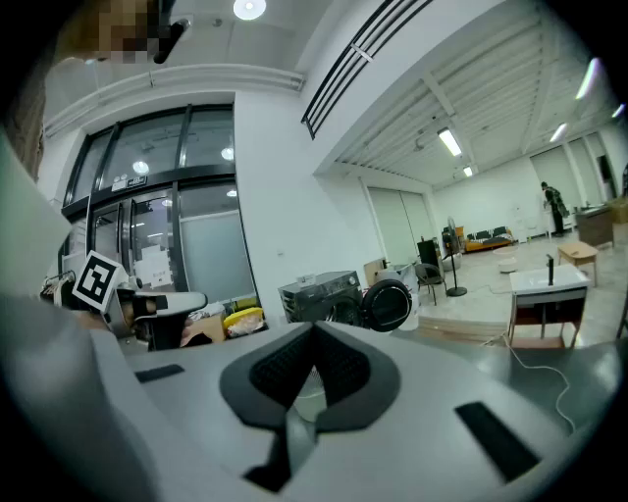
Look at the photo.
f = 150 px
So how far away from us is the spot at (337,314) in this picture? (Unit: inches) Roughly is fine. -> 46
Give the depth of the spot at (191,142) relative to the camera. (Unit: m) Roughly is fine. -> 1.81
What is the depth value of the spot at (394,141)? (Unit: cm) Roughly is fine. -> 203
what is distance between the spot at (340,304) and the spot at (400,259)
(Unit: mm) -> 2788
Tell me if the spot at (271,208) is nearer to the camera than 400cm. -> yep
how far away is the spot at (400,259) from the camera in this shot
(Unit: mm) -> 3233
